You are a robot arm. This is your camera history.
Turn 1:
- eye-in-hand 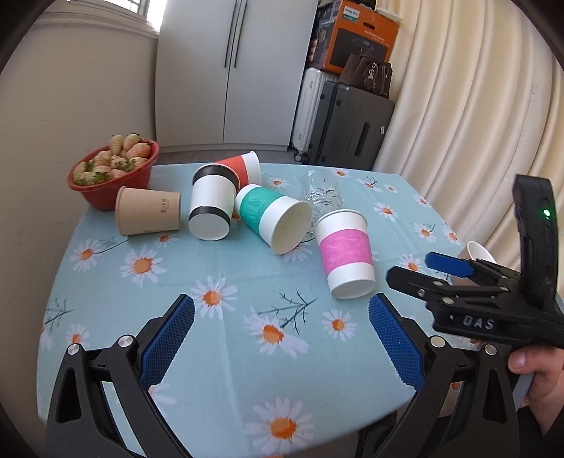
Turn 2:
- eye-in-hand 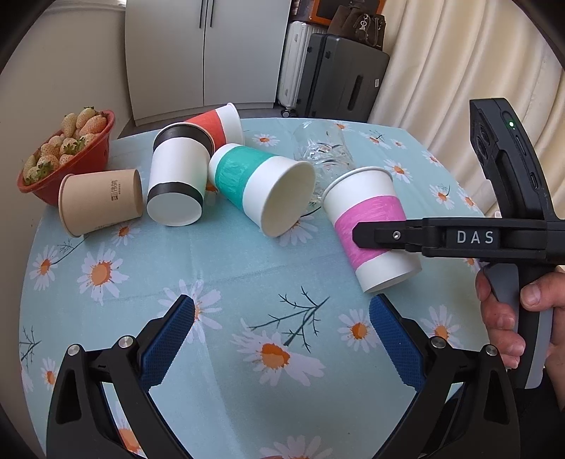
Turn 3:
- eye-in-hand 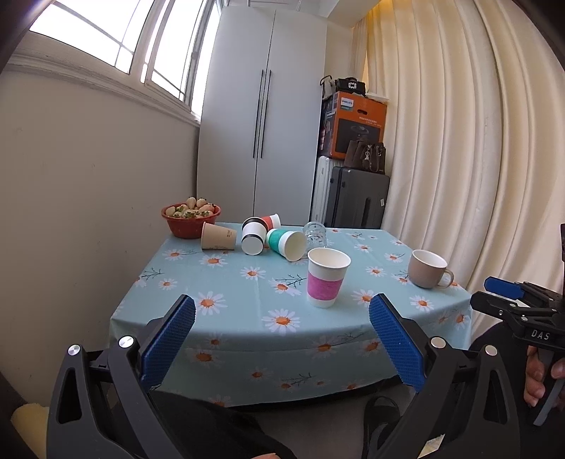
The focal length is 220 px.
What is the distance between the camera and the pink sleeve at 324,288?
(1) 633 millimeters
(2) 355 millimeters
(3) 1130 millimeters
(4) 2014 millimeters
(2)

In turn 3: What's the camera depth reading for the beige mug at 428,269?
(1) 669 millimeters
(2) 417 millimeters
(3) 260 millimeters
(2)

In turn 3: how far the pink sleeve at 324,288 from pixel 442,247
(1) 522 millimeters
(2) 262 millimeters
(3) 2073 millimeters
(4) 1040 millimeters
(4)

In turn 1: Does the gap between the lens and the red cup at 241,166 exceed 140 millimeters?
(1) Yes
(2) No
(1)

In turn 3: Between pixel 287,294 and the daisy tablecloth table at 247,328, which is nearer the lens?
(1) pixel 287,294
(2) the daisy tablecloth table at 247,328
(2)

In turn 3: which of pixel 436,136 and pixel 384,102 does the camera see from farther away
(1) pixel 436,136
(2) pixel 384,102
(2)

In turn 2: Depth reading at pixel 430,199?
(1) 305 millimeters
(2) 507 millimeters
(1)

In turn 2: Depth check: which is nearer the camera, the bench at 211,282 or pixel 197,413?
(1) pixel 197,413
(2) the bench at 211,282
(1)

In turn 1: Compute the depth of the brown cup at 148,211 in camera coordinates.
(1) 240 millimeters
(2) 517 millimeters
(1)

